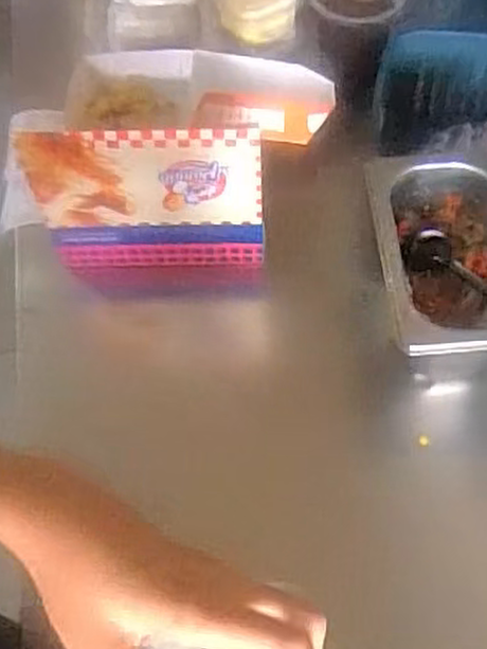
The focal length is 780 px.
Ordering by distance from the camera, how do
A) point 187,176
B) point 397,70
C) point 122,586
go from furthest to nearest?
point 397,70 → point 187,176 → point 122,586

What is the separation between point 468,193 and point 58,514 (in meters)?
0.454

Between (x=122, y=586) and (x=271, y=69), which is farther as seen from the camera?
(x=271, y=69)

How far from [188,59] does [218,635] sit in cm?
63.0

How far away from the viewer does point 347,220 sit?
785mm

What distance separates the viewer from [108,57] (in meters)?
0.795

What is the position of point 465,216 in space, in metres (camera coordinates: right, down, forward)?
(0.184, -0.090, 0.645)

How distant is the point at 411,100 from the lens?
76.5 cm

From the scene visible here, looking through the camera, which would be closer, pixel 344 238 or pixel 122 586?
pixel 122 586

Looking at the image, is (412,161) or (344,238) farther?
(344,238)

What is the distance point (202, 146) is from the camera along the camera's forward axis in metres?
0.561

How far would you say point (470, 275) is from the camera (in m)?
0.606

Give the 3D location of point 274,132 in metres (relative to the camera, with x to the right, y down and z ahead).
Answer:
(0.029, -0.177, 0.724)

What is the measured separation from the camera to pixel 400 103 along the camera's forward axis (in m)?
0.773

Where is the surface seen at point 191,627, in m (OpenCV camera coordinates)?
(-0.019, 0.109, 0.281)

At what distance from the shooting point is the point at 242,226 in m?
0.650

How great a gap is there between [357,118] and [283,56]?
0.315ft

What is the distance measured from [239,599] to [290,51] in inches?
24.53

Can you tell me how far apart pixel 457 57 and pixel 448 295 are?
0.268 m

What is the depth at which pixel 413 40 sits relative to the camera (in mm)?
731

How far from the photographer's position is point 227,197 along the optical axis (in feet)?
2.018

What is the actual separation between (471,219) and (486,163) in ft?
0.152

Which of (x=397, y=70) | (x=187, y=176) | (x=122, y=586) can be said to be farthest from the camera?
(x=397, y=70)
